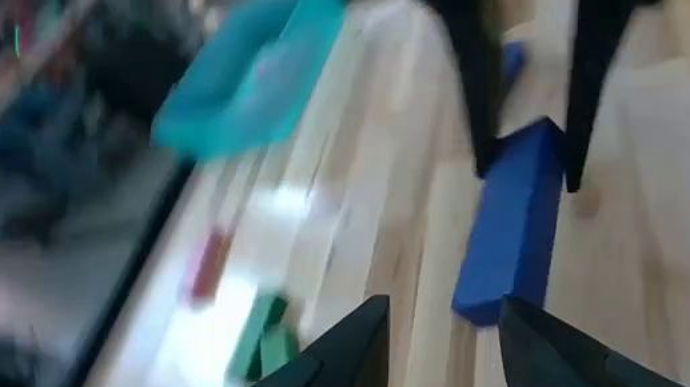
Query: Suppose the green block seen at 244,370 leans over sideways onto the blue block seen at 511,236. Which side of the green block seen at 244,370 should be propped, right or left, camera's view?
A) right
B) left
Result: A)
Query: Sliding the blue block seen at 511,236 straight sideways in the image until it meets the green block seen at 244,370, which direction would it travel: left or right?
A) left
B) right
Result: A)
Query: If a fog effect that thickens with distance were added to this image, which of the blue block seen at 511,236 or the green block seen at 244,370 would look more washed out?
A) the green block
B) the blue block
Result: A)
